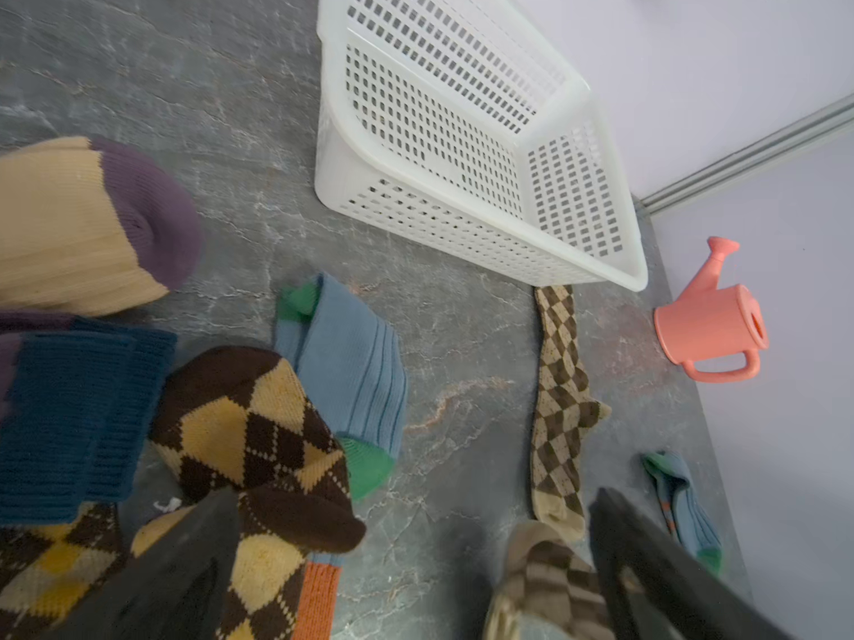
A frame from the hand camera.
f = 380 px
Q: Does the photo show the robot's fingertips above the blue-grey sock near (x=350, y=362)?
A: No.
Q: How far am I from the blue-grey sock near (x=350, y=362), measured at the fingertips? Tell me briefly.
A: 15.6 centimetres, roughly.
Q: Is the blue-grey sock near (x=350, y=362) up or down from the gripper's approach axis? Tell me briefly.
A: The gripper should go down.
